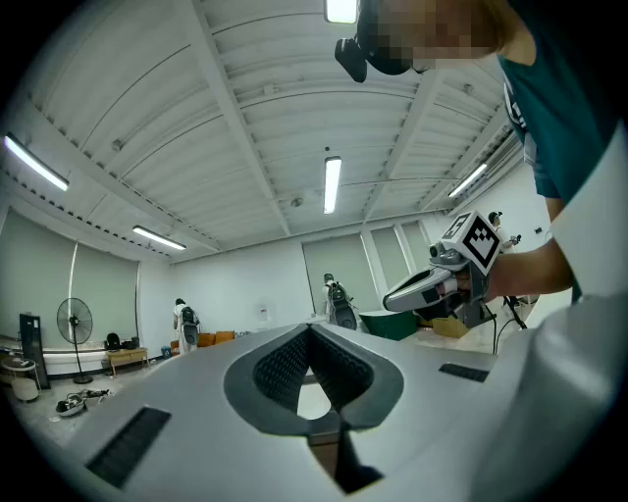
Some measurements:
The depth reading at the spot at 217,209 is 2.35 meters.
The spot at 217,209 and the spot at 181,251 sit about 2.62 meters from each other.
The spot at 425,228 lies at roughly 3.76 meters from the camera.
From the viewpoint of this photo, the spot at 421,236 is 3.86 meters away.
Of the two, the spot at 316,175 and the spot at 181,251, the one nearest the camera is the spot at 316,175.
